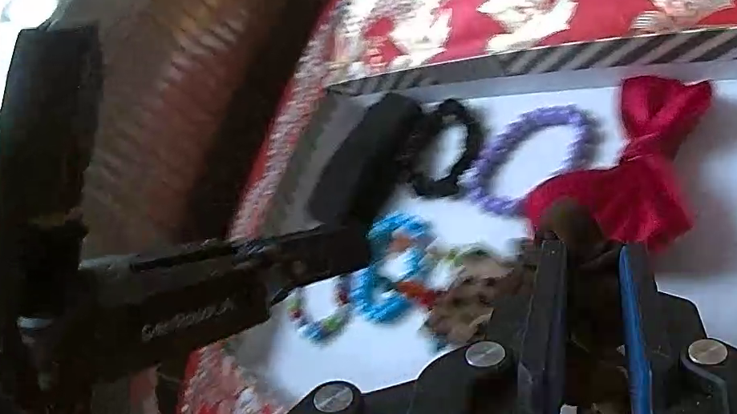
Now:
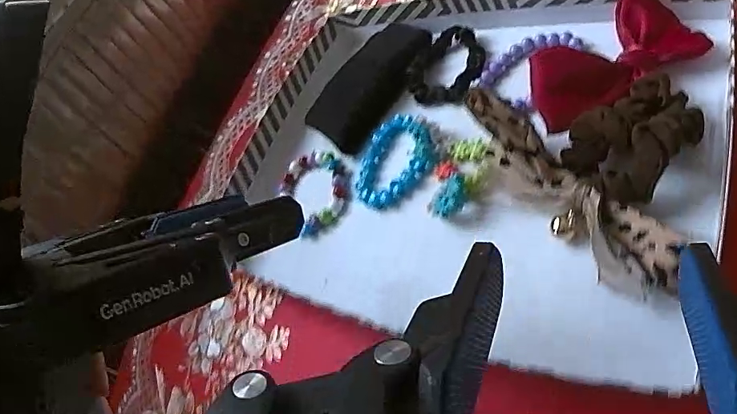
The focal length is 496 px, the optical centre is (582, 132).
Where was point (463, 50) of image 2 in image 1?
[457, 128]
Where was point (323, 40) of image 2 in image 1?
[324, 111]
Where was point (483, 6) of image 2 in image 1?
[476, 75]
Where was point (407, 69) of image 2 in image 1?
[400, 155]
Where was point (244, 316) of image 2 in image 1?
[269, 412]
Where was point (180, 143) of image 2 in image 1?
[213, 207]
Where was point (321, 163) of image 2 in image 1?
hidden
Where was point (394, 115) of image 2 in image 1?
[392, 207]
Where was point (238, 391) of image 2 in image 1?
on the gripper
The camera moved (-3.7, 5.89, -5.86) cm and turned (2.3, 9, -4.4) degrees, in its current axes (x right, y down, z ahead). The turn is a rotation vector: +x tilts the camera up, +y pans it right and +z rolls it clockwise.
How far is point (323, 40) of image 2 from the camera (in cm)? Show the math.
Same point in image 1: (324, 111)
Lens distortion: too large to triangulate
Depth: about 37.2 cm
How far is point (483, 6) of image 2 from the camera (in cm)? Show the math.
Same point in image 1: (476, 75)
Lens distortion: small
Corrected for the turn = (476, 75) rotated by (-2.3, -9, 4.4) degrees = (396, 82)
Parallax in x = 396 - 483 = -87 px
Pixels from centre = 396 - 582 = -186 px
Depth = (focal length * move right - pixels from centre * move ahead) / parallax = (496 * (-3.7) - (-186) * (-5.86)) / (-87) = (-1835.2 - 1089.96) / (-87) = -2925.16 / (-87) = 33.6 cm
